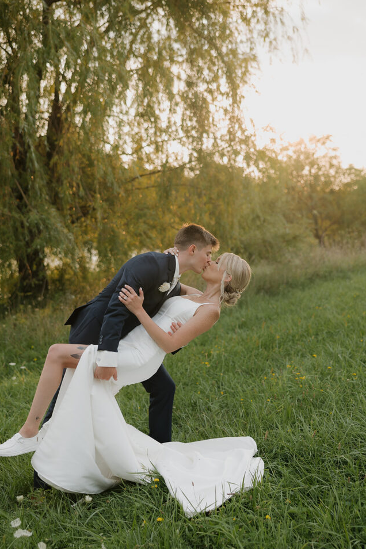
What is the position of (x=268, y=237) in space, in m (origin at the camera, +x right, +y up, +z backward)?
(2.73, 1.18, -14.23)

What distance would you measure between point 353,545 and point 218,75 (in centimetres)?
755

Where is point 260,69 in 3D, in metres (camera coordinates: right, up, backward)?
(1.39, 3.67, -8.02)

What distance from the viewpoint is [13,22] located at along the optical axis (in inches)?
252

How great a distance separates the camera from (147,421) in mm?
4119

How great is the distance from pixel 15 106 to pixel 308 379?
5551 millimetres

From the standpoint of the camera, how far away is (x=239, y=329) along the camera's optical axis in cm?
701

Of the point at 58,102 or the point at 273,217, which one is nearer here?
the point at 58,102

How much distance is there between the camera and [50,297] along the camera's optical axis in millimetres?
8590

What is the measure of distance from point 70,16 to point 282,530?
23.4 feet

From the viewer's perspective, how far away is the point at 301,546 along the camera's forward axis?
222 centimetres

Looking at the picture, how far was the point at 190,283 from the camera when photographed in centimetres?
908

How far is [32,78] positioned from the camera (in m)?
6.24

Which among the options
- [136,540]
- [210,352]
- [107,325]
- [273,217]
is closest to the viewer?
[136,540]

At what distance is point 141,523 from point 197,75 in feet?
24.2

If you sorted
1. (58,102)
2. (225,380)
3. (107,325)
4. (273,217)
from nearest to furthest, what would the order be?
1. (107,325)
2. (225,380)
3. (58,102)
4. (273,217)

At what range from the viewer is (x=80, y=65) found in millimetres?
6299

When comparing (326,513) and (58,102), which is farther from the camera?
(58,102)

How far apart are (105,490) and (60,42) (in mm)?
5963

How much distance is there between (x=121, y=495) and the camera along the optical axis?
290cm

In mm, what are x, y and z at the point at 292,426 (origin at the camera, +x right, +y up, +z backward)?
(883, -1228, -3609)

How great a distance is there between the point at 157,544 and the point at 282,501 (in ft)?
2.64

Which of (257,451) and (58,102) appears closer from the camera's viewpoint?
(257,451)
